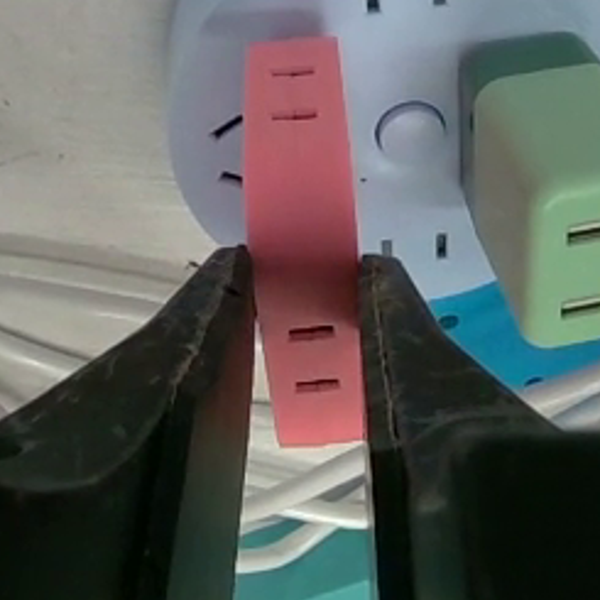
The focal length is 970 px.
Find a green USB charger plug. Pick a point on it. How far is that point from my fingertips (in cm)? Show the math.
Where the fingertips would meet: at (309, 277), depth ≈ 14.9 cm
Green USB charger plug: at (566, 177), depth ≈ 15.6 cm
Ahead = object depth − fingertip depth = 15.6 − 14.9 = 0.7 cm
Right of the fingertips ≈ 4.1 cm
Down from the fingertips ≈ -1.5 cm
Distance = √(ahead² + right² + down²) = √(0.7² + 4.1² + (-1.5)²) = 4.4 cm
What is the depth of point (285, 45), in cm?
16.8
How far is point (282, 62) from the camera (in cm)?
16.4
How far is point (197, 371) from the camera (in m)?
0.109
